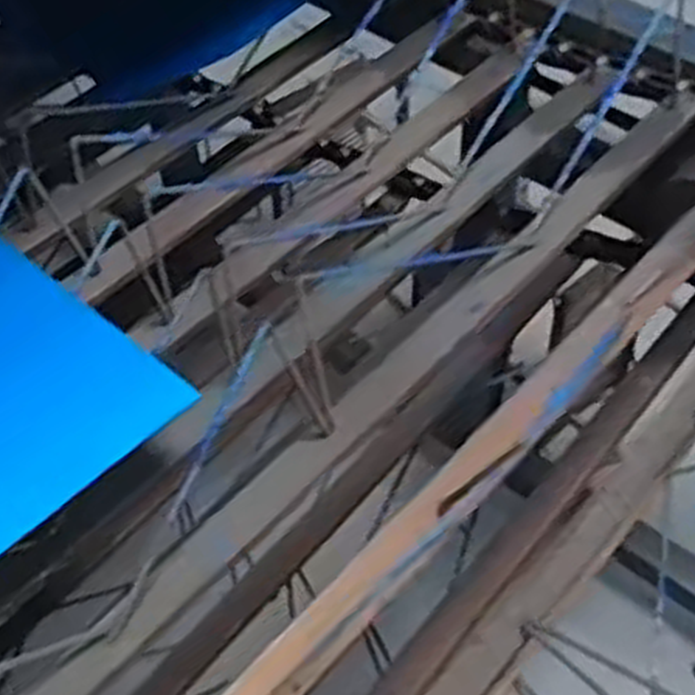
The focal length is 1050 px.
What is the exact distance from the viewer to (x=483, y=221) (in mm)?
1113

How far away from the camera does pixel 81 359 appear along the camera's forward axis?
600 millimetres

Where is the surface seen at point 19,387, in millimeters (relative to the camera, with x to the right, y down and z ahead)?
(-188, 22, 597)

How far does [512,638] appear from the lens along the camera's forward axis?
0.631 metres

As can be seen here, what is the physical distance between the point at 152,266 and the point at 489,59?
15.33 inches

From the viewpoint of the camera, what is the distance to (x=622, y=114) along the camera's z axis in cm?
97.1

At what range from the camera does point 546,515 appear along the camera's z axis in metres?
0.871

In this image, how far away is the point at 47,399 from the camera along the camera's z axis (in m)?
0.593

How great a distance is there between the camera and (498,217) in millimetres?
1117

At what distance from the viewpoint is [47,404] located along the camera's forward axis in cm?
59.2

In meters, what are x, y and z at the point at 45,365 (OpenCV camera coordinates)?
(-0.175, 0.010, 0.602)

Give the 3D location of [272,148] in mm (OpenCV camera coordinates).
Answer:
(-61, -162, 839)

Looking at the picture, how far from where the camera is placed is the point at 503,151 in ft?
2.615

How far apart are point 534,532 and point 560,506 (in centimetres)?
3.1
